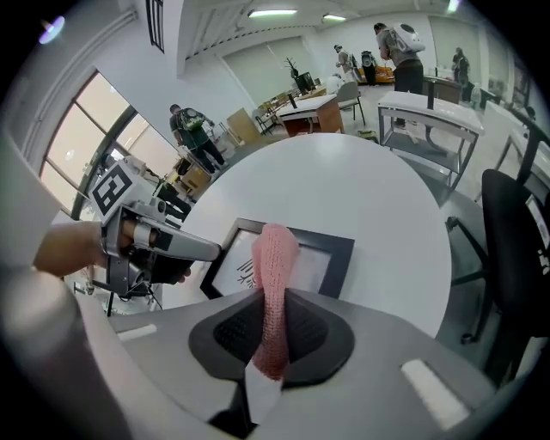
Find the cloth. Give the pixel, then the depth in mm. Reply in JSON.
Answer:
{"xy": [273, 266], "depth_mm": 92}

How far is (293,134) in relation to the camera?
156.3cm

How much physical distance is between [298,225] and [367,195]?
0.084 metres

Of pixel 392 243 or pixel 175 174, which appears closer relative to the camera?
pixel 392 243

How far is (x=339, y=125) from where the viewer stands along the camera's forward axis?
118.6cm

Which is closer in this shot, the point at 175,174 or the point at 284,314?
the point at 284,314

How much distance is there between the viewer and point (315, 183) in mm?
166

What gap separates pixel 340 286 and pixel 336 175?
13.6cm

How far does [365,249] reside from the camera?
0.097 meters

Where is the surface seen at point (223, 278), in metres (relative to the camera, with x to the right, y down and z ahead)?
(-0.059, 0.063, 0.143)

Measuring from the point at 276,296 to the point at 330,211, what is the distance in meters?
0.101

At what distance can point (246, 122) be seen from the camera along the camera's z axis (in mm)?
3059

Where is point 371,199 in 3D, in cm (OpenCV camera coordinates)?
(10.4, -2.7, 11.7)

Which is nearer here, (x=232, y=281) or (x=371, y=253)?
(x=371, y=253)

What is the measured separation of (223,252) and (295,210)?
0.107 metres

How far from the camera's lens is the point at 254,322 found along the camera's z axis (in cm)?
8.3

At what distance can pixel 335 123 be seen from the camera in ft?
3.742

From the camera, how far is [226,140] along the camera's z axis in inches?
110.58
